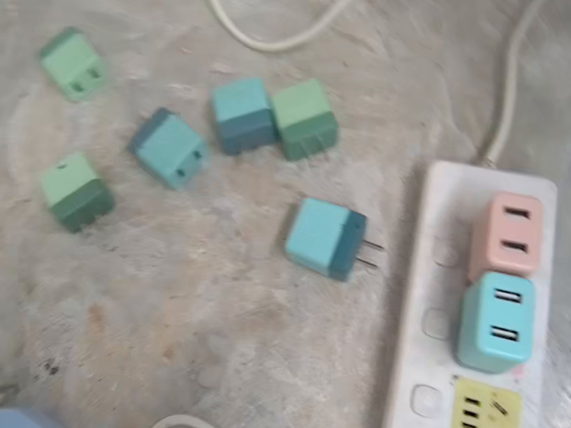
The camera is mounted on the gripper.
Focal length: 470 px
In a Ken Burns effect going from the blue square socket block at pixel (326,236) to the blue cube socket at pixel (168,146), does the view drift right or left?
Left.

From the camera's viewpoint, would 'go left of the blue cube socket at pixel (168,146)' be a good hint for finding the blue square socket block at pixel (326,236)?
No.

